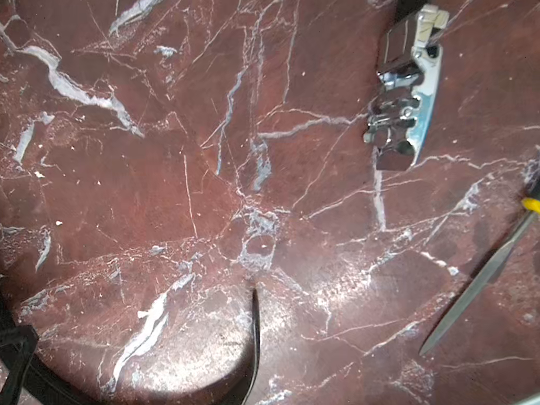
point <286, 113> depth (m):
0.27
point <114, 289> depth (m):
0.27
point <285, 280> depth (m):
0.29
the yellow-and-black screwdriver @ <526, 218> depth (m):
0.30
